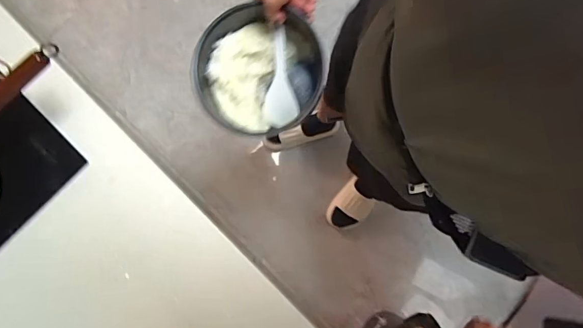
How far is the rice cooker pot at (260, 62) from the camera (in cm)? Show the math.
Opposite edges: (257, 0), (257, 137)
Physical size ~ 23.4 cm
Size in pixels = 137 - 0 = 137 px
Focal length ~ 400 px
Distance = focal length * physical size / size in pixels = 400 * 23.4 / 137 = 68.3 cm
